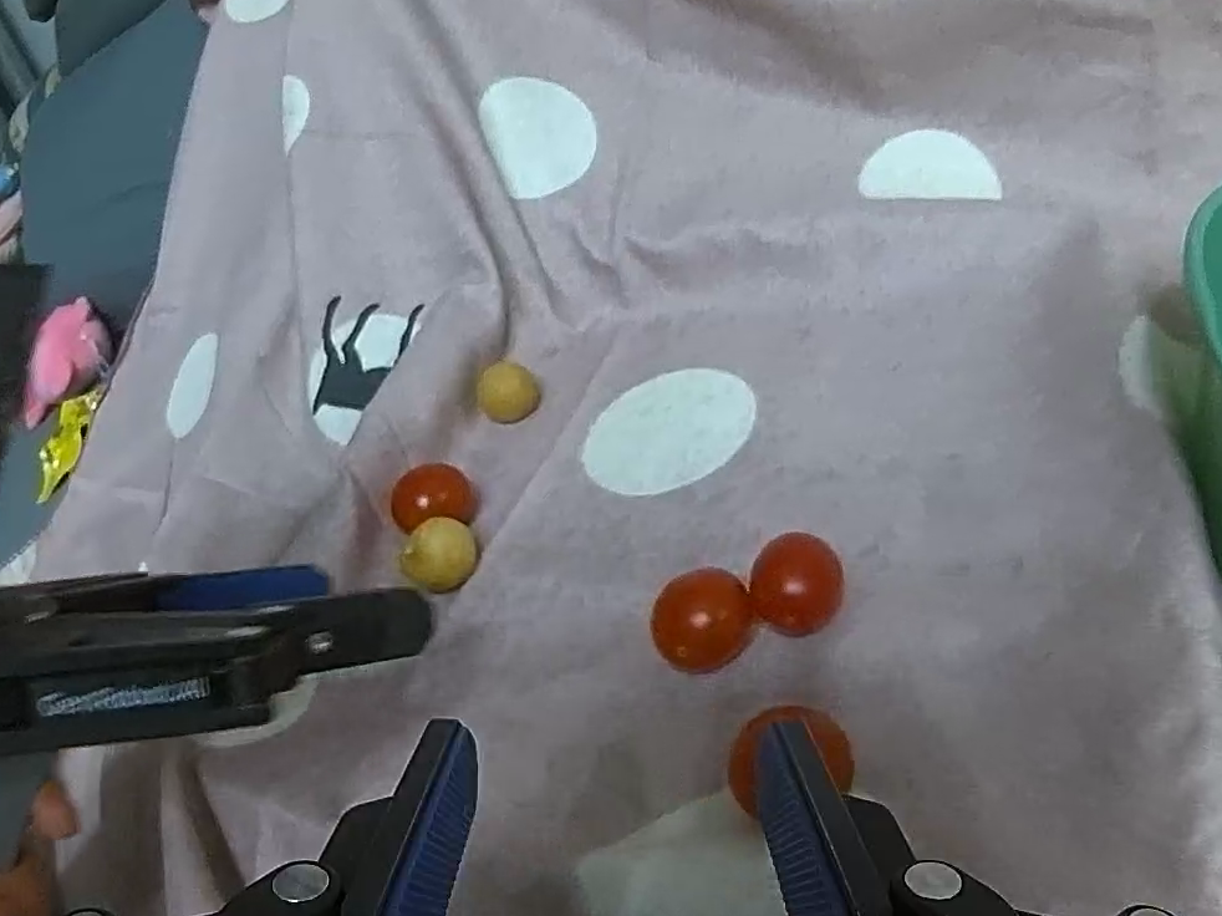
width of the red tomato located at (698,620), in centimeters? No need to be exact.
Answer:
3 cm
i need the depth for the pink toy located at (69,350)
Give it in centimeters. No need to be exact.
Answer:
59 cm
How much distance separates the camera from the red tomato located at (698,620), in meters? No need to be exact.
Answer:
0.20 m
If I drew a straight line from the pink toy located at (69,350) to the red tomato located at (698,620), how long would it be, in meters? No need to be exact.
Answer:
0.72 m
